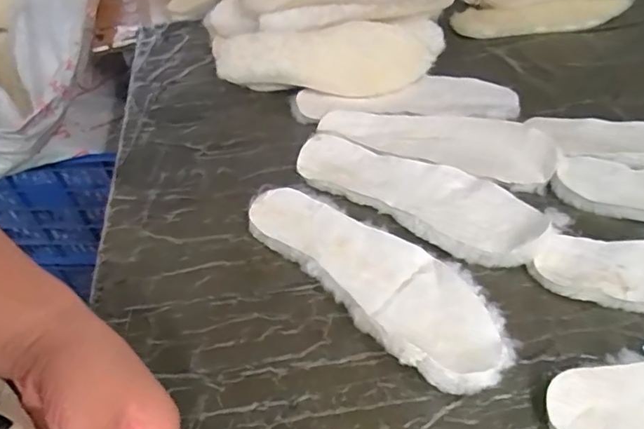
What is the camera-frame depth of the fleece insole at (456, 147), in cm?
59.8
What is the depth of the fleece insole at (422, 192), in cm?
54.0
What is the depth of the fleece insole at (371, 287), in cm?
47.2
